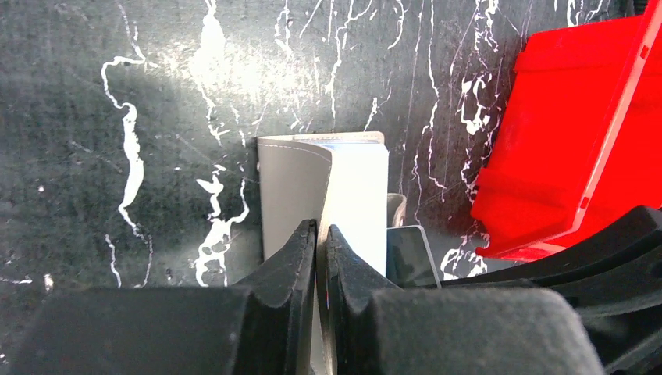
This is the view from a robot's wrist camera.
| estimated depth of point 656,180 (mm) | 250 |
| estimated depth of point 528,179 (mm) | 228 |
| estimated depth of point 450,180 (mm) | 254 |
